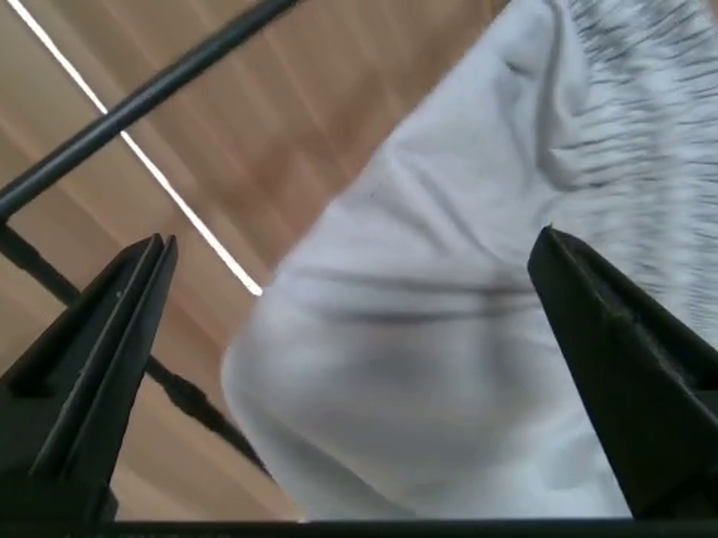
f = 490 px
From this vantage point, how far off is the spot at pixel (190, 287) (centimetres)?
About 82.5 centimetres

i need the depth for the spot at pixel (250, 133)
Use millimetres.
About 770 millimetres

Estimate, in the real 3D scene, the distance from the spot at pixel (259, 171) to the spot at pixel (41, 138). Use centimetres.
About 32.1 centimetres

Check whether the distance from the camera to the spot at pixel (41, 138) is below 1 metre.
Yes

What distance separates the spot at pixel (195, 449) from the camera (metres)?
About 1.002 metres

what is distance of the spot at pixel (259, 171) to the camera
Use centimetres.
About 80.1 centimetres

